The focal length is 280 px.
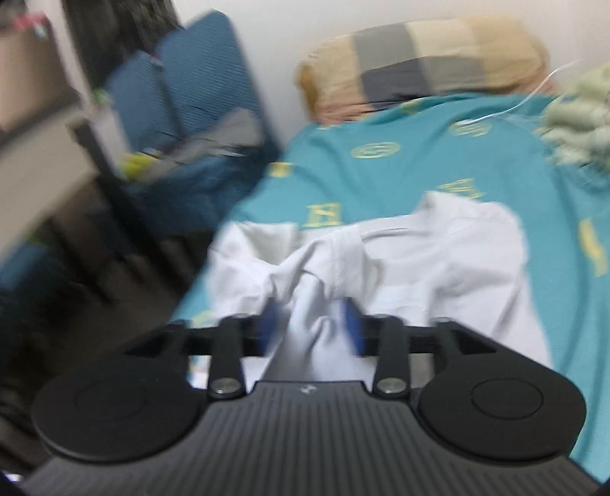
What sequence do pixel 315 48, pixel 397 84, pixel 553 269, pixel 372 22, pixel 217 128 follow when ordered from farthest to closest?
1. pixel 217 128
2. pixel 315 48
3. pixel 372 22
4. pixel 397 84
5. pixel 553 269

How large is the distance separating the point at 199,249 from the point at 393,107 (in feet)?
2.75

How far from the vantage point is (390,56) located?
1.922 ft

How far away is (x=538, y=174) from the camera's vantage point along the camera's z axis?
262 millimetres

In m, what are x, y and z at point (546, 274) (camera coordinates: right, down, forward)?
(0.189, 0.030, 0.168)

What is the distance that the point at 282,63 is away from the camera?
0.87 meters

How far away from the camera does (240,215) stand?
1.432ft

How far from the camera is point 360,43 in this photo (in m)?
0.63

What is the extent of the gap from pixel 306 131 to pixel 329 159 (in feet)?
0.87

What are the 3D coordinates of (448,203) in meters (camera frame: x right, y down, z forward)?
(0.116, -0.029, 0.221)

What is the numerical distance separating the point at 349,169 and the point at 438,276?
0.29 metres

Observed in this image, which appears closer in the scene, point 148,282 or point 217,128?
point 217,128

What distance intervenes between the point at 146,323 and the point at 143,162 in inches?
23.29

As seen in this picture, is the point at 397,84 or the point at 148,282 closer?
the point at 397,84

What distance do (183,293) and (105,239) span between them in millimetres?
562

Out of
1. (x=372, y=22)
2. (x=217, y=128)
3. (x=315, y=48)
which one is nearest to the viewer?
(x=372, y=22)

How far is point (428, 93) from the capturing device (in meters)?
0.54

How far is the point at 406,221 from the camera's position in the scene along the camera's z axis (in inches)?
9.63

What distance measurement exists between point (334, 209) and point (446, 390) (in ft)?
1.02

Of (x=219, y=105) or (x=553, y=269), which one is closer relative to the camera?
(x=553, y=269)

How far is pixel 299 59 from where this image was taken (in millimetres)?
846

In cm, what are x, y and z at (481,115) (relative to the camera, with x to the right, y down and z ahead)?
(33.4, -23.8, 44.7)

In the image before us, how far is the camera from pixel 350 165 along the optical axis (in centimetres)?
42.8
